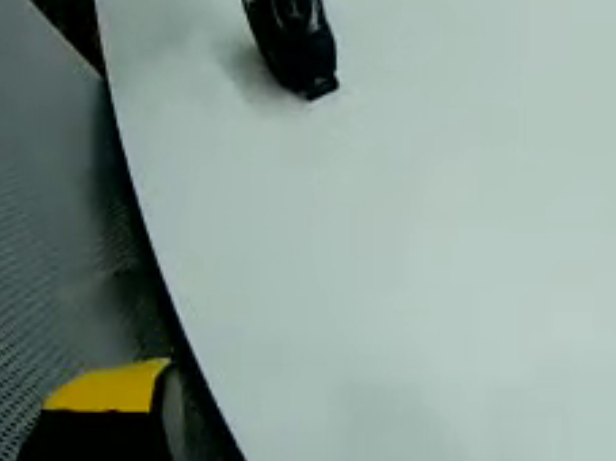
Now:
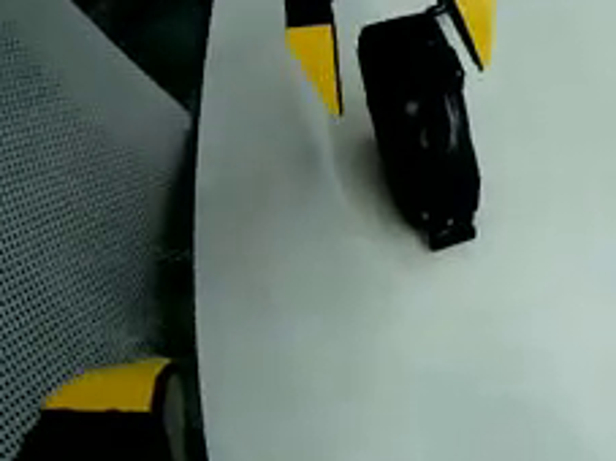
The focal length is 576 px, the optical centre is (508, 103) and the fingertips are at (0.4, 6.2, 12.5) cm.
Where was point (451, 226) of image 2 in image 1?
[320, 83]
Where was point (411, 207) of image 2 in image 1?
[288, 74]
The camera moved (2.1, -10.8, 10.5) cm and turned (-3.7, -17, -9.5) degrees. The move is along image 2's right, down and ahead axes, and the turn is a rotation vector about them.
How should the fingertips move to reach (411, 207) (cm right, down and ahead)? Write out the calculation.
Match in image 1: (288, 74)
Lens distortion: small
With the camera's turn undone = (288, 74) rotated by (3.7, 17, 9.5) degrees = (477, 19)
Disparity in y = 19 − 207 = -188 px
Pixels from centre = 19 − 103 = -84 px
Depth = (focal length × move down − pixels from centre × move ahead) / disparity = (576 × (-10.8) − (-84) × 10.5) / (-188) = (-6220.8 − (-882)) / (-188) = -5338.8 / (-188) = 28.4 cm
Right of the camera = (x − centre x) × depth / focal length = (411 − 508) × 28.4 / 576 = -4.8 cm
Down from the camera = (y − centre y) × depth / focal length = (207 − 103) × 28.4 / 576 = 5.1 cm
Offset = (right, down, depth) − fingertips = (-4.8, 5.1, 28.4) − (0.4, 6.2, 12.5) = (-5.2, -1.1, 15.9) cm
Would closing now pinch that exact spot? no
